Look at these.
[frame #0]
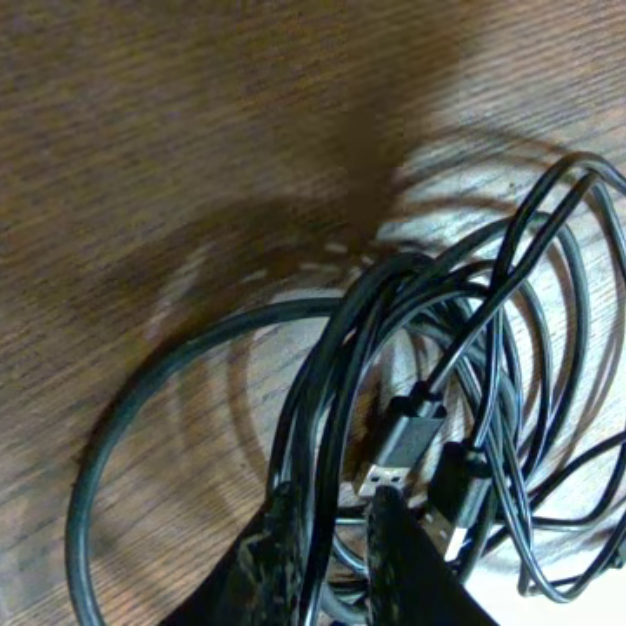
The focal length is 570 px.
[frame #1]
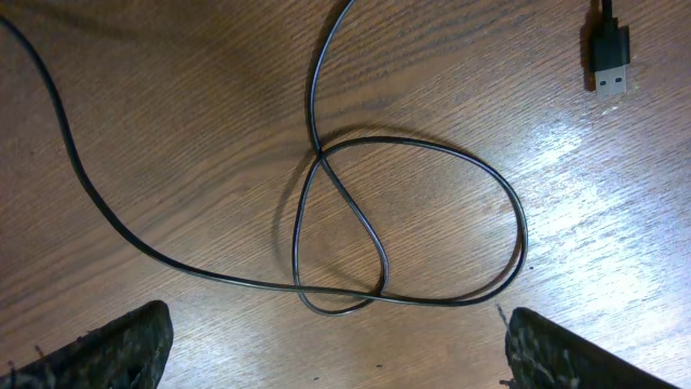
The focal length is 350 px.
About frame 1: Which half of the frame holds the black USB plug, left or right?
Right
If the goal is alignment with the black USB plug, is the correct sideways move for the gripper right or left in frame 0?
Right
